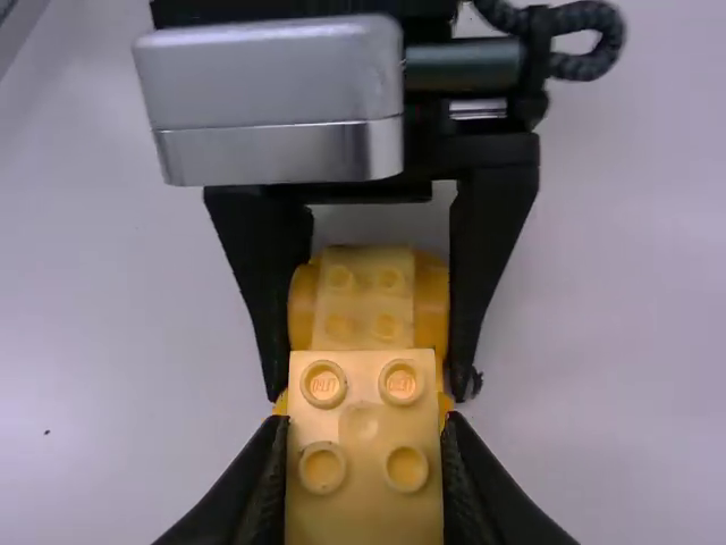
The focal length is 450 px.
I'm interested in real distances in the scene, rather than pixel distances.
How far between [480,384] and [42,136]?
0.909ft

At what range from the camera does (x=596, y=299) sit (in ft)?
0.583

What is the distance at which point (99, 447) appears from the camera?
0.550ft

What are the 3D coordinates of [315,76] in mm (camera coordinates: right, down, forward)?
(-9, -36, 79)

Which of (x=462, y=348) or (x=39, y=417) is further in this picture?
(x=39, y=417)

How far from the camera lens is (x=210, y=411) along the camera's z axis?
17.0cm

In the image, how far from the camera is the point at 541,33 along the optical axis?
0.112m

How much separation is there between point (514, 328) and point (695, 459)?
0.234 feet

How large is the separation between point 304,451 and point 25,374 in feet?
0.535

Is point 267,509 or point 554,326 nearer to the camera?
point 267,509

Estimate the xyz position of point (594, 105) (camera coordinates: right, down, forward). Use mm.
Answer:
(119, -89, 229)

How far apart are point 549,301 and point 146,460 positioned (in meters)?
0.167

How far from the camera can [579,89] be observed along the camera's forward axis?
9.25 inches

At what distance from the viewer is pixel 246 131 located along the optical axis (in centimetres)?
8.8

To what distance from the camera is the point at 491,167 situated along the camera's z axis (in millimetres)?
121

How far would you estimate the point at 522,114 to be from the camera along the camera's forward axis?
0.122 meters

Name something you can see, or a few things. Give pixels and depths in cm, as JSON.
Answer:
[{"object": "block", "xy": [361, 468], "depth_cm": 8.8}]

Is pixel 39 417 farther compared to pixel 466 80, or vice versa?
pixel 39 417
